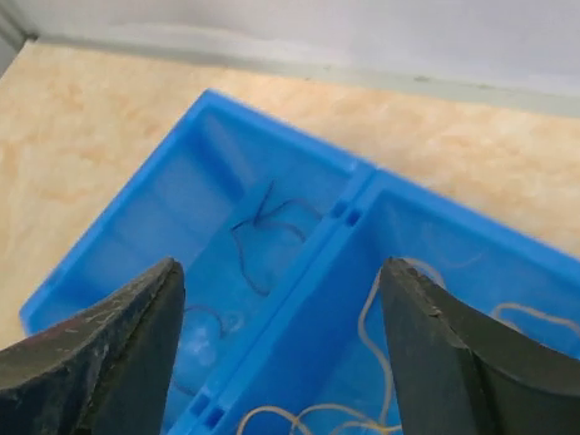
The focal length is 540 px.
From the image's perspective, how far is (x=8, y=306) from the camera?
19.99 inches

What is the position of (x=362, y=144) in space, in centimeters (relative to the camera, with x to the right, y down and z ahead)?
(6.5, -6.5, 47.7)

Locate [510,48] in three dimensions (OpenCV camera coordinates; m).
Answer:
(0.187, -0.143, 0.447)

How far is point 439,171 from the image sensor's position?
0.445m

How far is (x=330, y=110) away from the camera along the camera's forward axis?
50.4 cm

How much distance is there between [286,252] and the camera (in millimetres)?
443

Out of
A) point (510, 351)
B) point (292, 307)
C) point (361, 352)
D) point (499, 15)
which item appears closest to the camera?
point (510, 351)

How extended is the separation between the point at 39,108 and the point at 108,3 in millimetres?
146

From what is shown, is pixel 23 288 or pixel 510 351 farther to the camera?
pixel 23 288

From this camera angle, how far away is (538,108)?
45.5cm

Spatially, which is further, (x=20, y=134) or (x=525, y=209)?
(x=20, y=134)

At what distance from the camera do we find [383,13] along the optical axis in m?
0.470

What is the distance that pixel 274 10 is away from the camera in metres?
0.524

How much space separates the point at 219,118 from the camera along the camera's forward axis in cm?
40.2

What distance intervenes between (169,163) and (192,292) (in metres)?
0.118

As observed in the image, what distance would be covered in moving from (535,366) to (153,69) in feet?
1.922

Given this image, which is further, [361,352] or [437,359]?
[361,352]

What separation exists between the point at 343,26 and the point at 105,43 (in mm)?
315

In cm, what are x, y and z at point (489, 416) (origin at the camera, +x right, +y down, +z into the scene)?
(2.6, 2.6, 7.2)

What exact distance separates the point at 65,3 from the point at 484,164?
530 mm

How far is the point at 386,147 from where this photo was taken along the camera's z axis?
1.541 ft

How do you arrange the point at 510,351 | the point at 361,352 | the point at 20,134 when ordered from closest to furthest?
the point at 510,351 → the point at 361,352 → the point at 20,134

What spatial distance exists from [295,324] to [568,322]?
0.155 m
